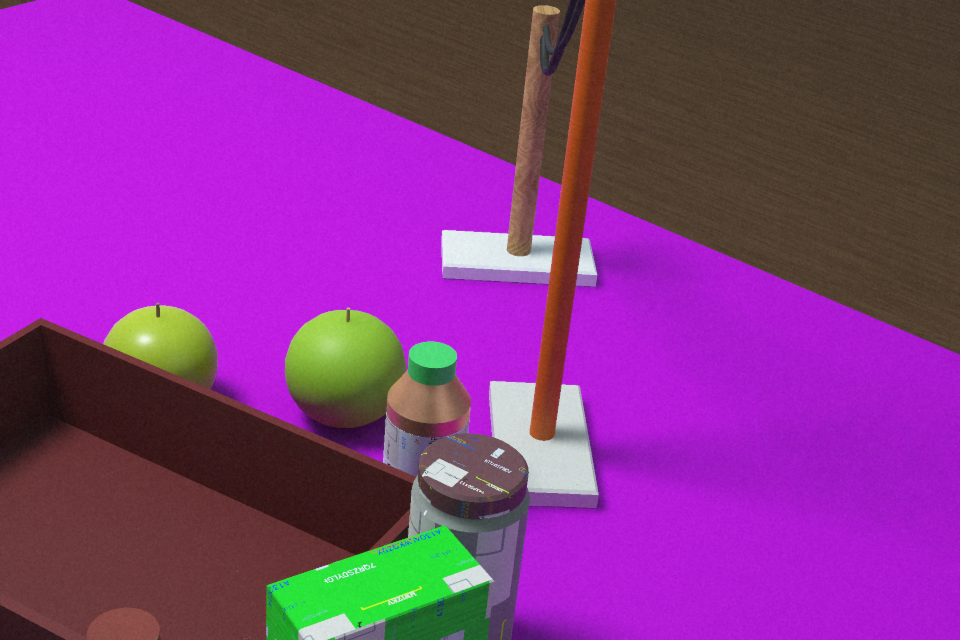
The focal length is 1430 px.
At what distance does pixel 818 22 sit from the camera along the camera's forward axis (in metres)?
4.437

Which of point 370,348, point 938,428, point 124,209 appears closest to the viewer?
point 370,348

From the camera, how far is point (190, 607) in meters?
0.830

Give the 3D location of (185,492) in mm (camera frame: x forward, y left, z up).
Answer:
(918, 189, -111)

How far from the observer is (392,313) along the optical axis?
1130mm

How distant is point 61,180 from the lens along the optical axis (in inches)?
50.08

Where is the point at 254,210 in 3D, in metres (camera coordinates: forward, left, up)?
(1.256, 0.198, 0.096)

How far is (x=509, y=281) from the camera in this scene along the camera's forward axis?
3.887 ft

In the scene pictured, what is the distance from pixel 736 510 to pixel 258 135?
0.654m

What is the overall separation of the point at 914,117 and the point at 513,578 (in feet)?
10.981

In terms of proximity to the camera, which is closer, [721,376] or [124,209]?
[721,376]

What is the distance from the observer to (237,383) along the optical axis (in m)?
1.031

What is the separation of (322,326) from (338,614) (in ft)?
1.349

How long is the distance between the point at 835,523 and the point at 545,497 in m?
0.196

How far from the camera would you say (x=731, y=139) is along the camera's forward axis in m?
3.615

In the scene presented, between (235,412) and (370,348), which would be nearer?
(235,412)

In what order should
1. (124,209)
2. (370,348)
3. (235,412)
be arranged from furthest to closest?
1. (124,209)
2. (370,348)
3. (235,412)

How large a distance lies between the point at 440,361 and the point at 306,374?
0.118 m

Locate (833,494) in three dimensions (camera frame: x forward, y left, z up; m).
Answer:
(0.981, -0.242, -0.120)

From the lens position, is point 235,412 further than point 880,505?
No

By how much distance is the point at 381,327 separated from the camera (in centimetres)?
97.7

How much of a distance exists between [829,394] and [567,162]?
33.7 cm

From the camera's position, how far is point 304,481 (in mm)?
875
